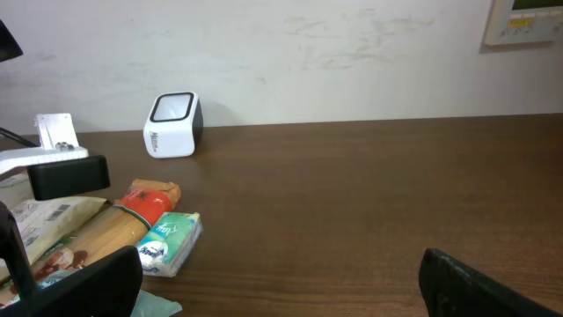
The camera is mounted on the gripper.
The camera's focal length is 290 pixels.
In the pointing direction, the distance still to close between the jaws and the teal packet seen at <164, 246> is 16.1 cm.
With the gripper as reference, the teal packet seen at <164, 246> sits to the left.
